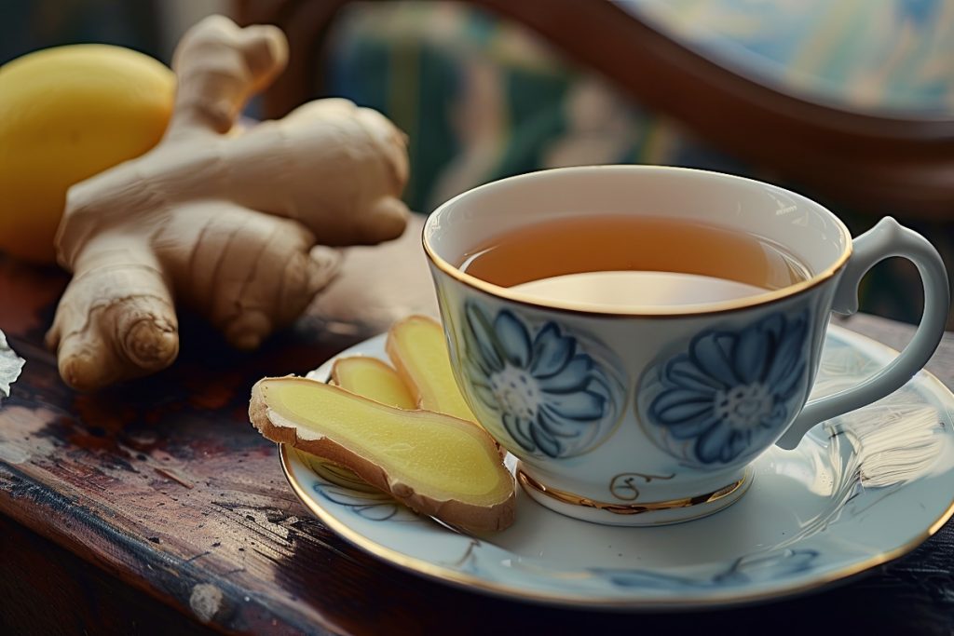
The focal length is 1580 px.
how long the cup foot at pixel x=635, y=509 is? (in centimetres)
4.3
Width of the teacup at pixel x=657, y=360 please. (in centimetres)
9.9
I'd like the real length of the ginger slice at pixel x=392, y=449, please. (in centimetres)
5.9
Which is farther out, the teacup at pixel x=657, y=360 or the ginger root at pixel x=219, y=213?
ginger root
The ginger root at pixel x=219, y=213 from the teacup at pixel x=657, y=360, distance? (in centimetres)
16.3
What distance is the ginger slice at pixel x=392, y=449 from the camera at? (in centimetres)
32.8
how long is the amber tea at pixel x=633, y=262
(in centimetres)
7.9
